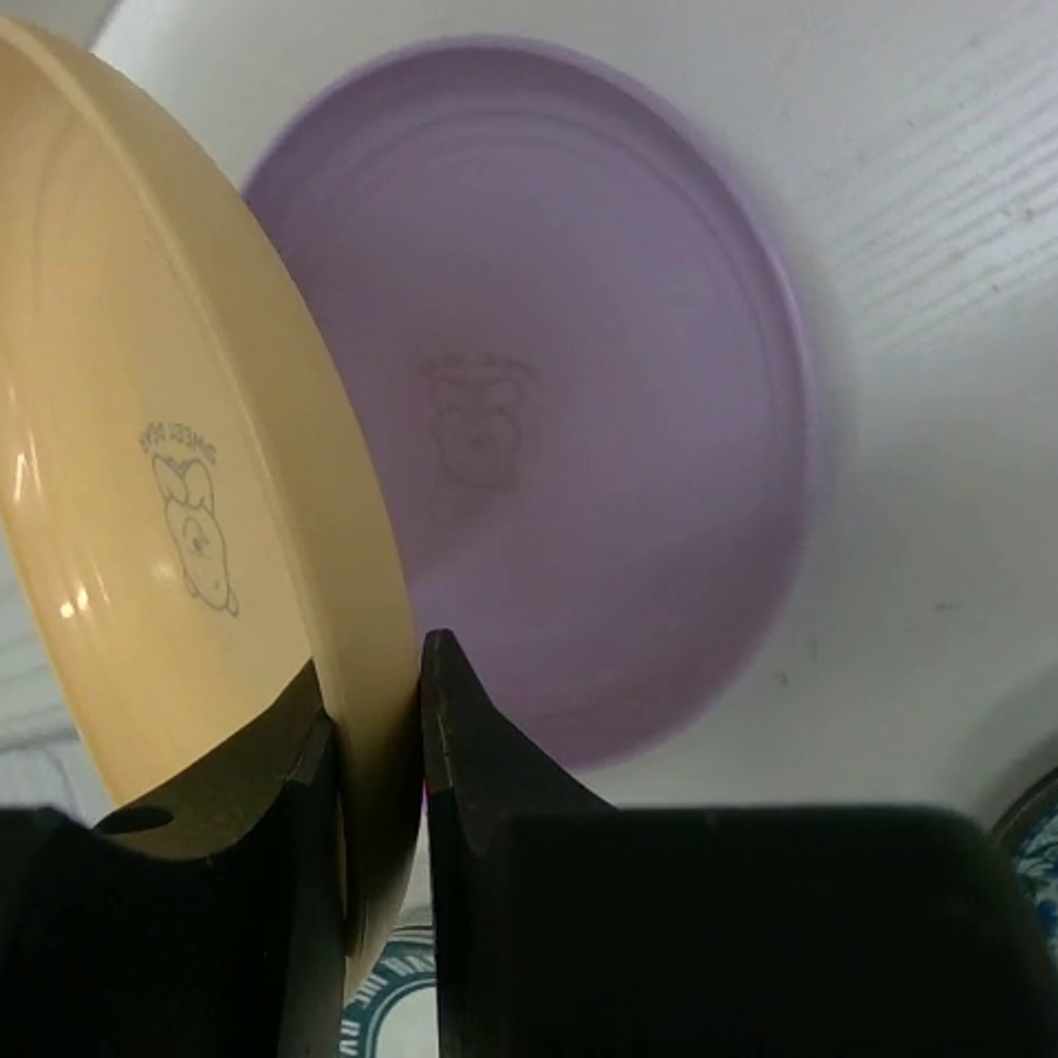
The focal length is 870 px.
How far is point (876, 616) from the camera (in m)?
0.205
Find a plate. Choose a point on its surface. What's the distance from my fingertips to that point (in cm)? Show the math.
Where the fingertips would meet: pixel (394, 648), depth ≈ 14.9 cm
Plate: pixel (541, 281), depth ≈ 23.5 cm
Forward = object depth − fingertip depth = 23.5 − 14.9 = 8.6 cm
Right of the fingertips ≈ 3.7 cm
Down from the fingertips ≈ -8.8 cm
Distance = √(forward² + right² + down²) = √(8.6² + 3.7² + (-8.8)²) = 12.8 cm
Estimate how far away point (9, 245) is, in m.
0.193
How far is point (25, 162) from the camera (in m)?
0.173
